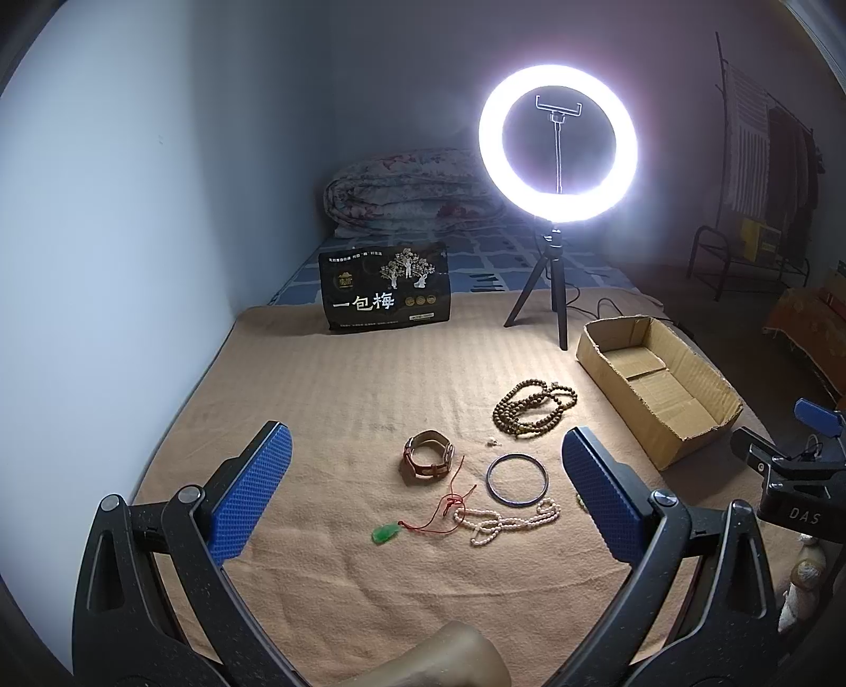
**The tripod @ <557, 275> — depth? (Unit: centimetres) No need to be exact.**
~51 centimetres

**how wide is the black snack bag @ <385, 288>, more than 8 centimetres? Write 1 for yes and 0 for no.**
1

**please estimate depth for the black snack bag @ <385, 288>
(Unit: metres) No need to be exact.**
~0.57 metres

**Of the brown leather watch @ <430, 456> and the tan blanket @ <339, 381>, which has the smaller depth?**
the brown leather watch

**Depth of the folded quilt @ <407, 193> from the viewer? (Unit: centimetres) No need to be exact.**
~113 centimetres

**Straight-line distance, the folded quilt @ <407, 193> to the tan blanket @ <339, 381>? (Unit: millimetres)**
~888 millimetres

